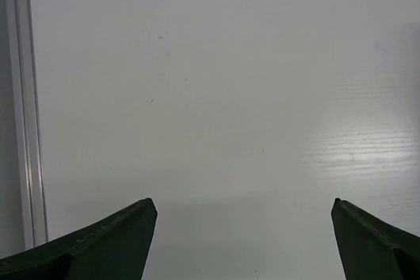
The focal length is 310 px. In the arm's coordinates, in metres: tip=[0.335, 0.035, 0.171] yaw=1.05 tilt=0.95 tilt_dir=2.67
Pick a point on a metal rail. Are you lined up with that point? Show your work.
Metal rail: pixel (24, 112)
Going straight down, the gripper lands at: (259, 198)
Error right in the image ≈ -0.245 m
Error up in the image ≈ 0.091 m
Image right, in the arm's axes = (cos(yaw), sin(yaw)) = (cos(1.05), sin(1.05)) = (0.498, 0.867)
Image up, in the arm's axes = (-sin(yaw), cos(yaw)) = (-0.867, 0.498)
Move = error right × image right + error up × image up = -0.245 × (0.498, 0.867) + 0.091 × (-0.867, 0.498) = (-0.201, -0.167) m
New position = tip + move = (0.335, 0.035) + (-0.201, -0.167) = (0.134, -0.132) m
Distance to move = √((-0.201)² + (-0.167)²) = 0.261 m
Lined up (within 0.02 m)? 0.261 ≥ 0.02, so no
